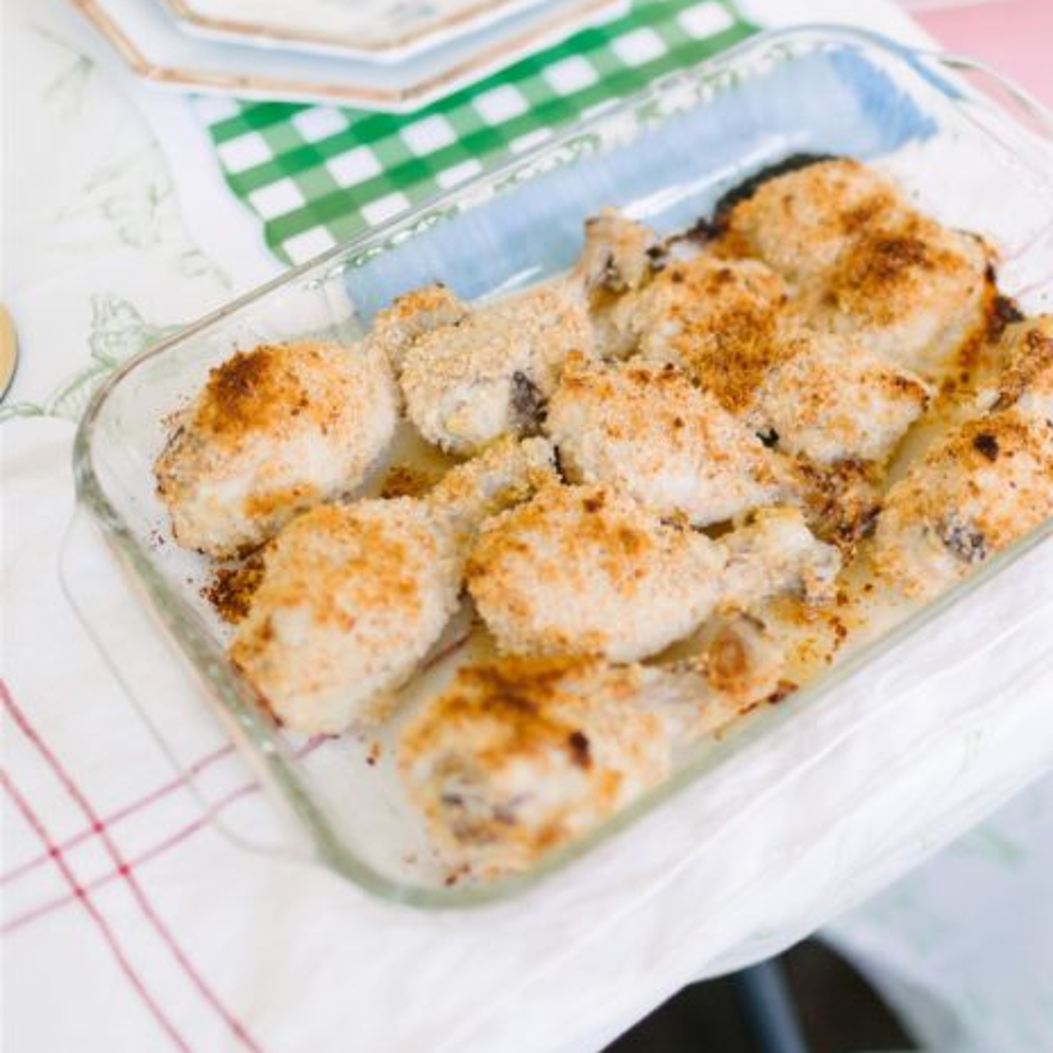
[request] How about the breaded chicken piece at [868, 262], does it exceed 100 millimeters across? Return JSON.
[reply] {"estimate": false}
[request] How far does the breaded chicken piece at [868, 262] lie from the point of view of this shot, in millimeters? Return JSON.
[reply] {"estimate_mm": 937}
